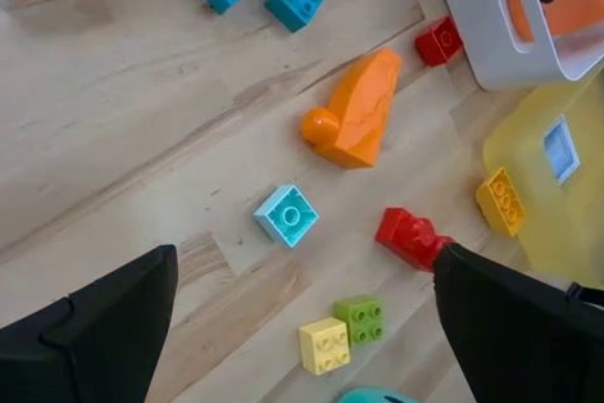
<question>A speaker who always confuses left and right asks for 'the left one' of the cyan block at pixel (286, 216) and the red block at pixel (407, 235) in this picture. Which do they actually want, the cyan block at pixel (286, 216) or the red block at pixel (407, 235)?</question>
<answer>the red block</answer>
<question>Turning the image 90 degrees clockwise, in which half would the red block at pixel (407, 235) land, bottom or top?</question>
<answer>bottom</answer>
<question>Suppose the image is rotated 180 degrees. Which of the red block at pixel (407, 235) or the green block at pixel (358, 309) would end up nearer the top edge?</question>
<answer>the green block</answer>
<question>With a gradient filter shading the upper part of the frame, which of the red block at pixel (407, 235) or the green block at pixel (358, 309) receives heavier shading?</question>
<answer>the red block</answer>
